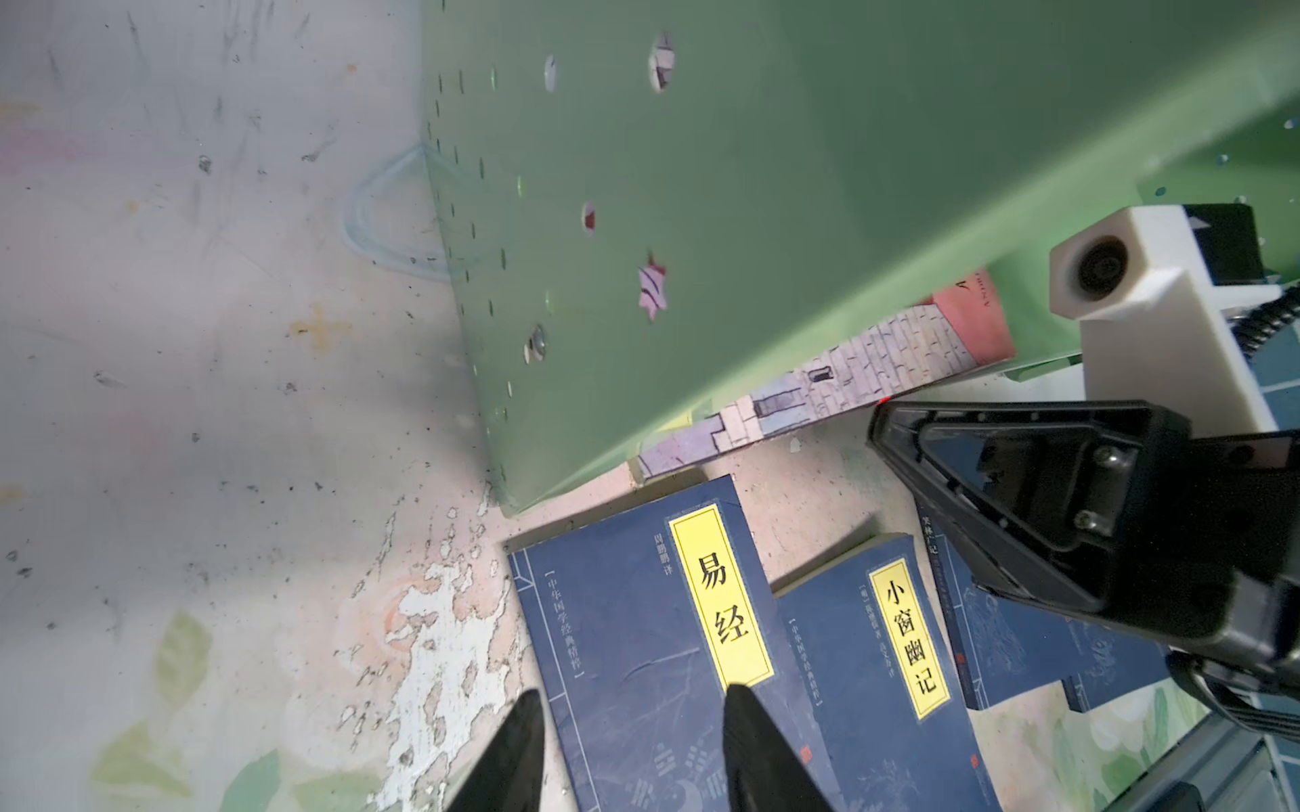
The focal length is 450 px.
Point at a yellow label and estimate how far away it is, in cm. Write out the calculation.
Location: (720, 596)
Edges: (696, 607), (745, 590)
Apparent size = √((745 - 696)² + (607 - 590)²) = 52 px
Actual size ≈ 2.9 cm
Distance from the camera = focal length × actual size / apparent size = 450 × 2.9 / 52 = 25.1 cm
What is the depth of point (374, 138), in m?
0.243
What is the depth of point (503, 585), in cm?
22.0
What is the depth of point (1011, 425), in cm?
14.1
